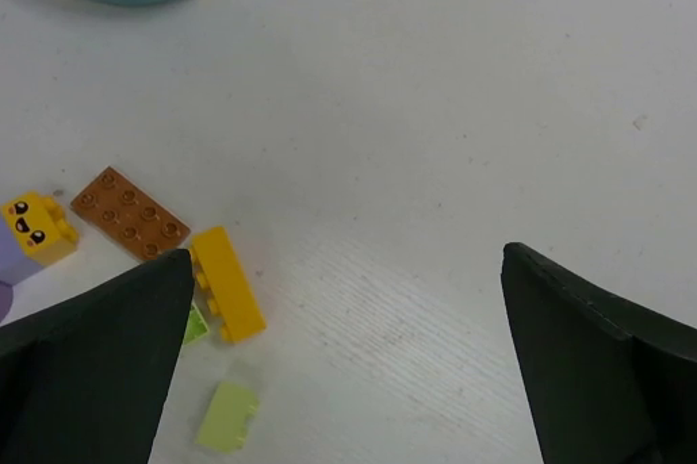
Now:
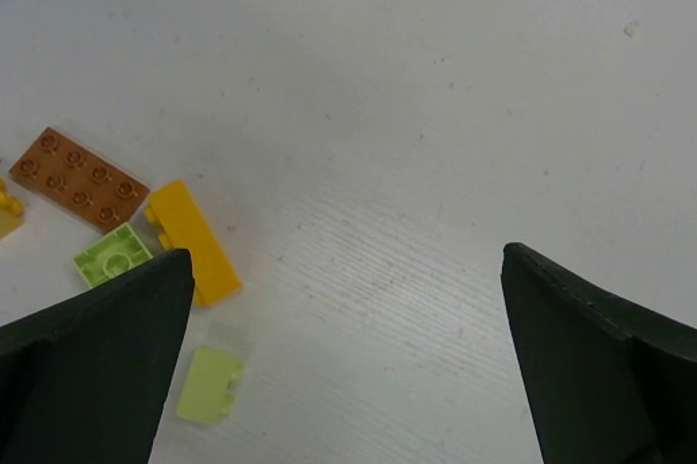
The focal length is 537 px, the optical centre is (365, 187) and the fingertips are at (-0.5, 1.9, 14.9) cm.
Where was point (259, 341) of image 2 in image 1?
[275, 381]
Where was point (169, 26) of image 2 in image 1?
[223, 85]
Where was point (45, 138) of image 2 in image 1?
[105, 176]
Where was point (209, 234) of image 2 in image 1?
[241, 277]
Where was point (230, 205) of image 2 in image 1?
[261, 252]
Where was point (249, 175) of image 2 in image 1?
[281, 225]
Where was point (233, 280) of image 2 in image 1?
[258, 322]
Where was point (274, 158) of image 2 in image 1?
[304, 213]
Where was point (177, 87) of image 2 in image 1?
[225, 140]
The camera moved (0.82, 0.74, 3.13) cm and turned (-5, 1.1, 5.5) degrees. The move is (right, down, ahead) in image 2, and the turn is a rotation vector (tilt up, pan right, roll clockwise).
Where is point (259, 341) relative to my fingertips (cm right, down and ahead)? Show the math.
In image 1: (275, 381)
Lens distortion: small
With the camera's turn undone = (275, 381) rotated by (5, -1.1, -5.5) degrees = (283, 338)
Parallax in x = 283 - 259 = 24 px
Pixels from centre = 283 - 365 = -82 px
Depth = (focal length * move right - pixels from centre * move ahead) / parallax = (537 * 0.82 - (-82) * 3.13) / 24 = (440.34 - (-256.66)) / 24 = 697 / 24 = 29.0 cm
Right of the camera = (x - centre x) * depth / focal length = (259 - 365) * 29.0 / 537 = -5.7 cm
Down from the camera = (y - centre y) * depth / focal length = (341 - 187) * 29.0 / 537 = 8.3 cm
Offset = (right, down, depth) - fingertips = (-5.7, 8.3, 29.0) - (-0.5, 1.9, 14.9) = (-5.2, 6.4, 14.1) cm
If I closed now, would that point be between the fingertips? no
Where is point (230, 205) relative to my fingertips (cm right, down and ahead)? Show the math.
In image 1: (261, 252)
Lens distortion: small
With the camera's turn undone = (261, 252) rotated by (5, -1.1, -5.5) degrees = (256, 215)
Parallax in x = 256 - 230 = 26 px
Pixels from centre = 256 - 365 = -109 px
Depth = (focal length * move right - pixels from centre * move ahead) / parallax = (537 * 0.82 - (-109) * 3.13) / 26 = (440.34 - (-341.17)) / 26 = 781.51 / 26 = 30.1 cm
Right of the camera = (x - centre x) * depth / focal length = (230 - 365) * 30.1 / 537 = -7.6 cm
Down from the camera = (y - centre y) * depth / focal length = (205 - 187) * 30.1 / 537 = 1.0 cm
Offset = (right, down, depth) - fingertips = (-7.6, 1.0, 30.1) - (-0.5, 1.9, 14.9) = (-7.1, -0.9, 15.2) cm
If I closed now, would that point be between the fingertips? no
